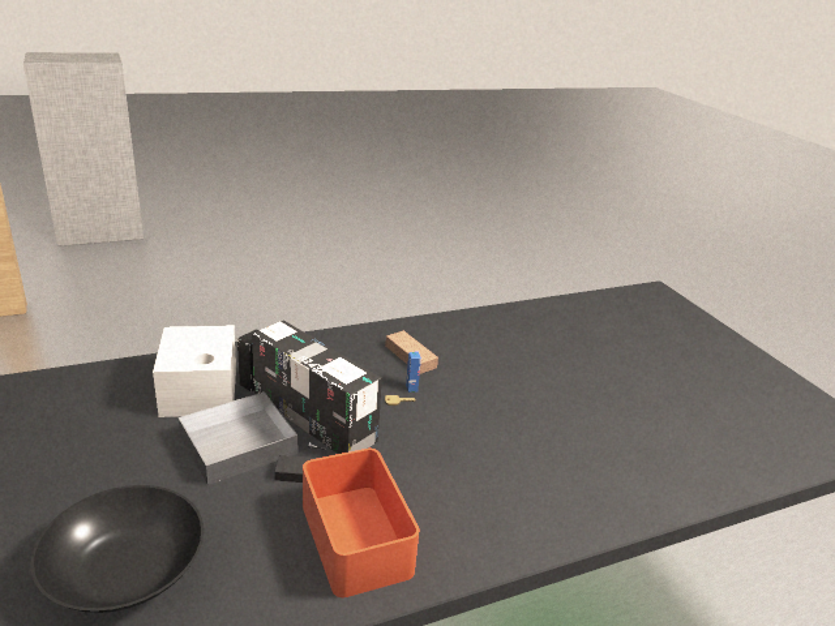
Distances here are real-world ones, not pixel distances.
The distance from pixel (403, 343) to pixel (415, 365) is 10.4 cm.
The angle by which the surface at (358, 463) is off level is 90°.
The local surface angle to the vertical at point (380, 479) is 0°.
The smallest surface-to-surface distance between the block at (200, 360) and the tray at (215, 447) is 1.2 cm.
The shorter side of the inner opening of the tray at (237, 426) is 10.0 cm.
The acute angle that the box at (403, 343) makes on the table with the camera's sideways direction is 53°.
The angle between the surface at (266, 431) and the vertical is 90°.
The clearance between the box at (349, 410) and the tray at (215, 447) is 0.9 cm.
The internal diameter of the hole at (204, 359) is 2.7 cm.
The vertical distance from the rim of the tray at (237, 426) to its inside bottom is 2.9 cm.
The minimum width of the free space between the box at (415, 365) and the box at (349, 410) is 11.2 cm.
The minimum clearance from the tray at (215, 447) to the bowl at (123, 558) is 5.6 cm.
